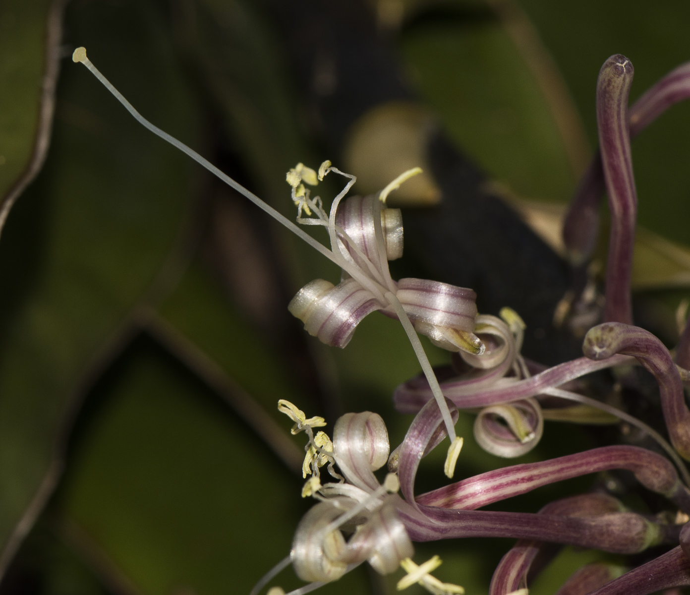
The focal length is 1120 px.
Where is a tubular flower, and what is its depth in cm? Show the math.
Position in the image: (373, 273)
Endpoints: (287, 178), (479, 353)
Size in the image = √((479 - 287)² + (353 - 178)²) = 260 px
Actual size ≈ 2.4 cm
Distance from the camera = focal length · actual size / size in the image = 1120 · 2.4 / 260 = 10.3 cm
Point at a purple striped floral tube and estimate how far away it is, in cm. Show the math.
Position in the image: (539, 528)
Endpoints: (400, 517), (677, 536)
Size in the image = √((677 - 400)² + (536 - 517)²) = 278 px
Actual size ≈ 2.5 cm
Distance from the camera = focal length · actual size / size in the image = 1120 · 2.5 / 278 = 10.1 cm
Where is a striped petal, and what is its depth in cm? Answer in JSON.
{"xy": [332, 309], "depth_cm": 10.0}
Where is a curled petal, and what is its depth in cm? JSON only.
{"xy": [421, 445], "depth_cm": 9.9}
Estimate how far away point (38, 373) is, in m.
0.14
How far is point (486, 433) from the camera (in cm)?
10.9
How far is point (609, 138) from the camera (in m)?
0.11
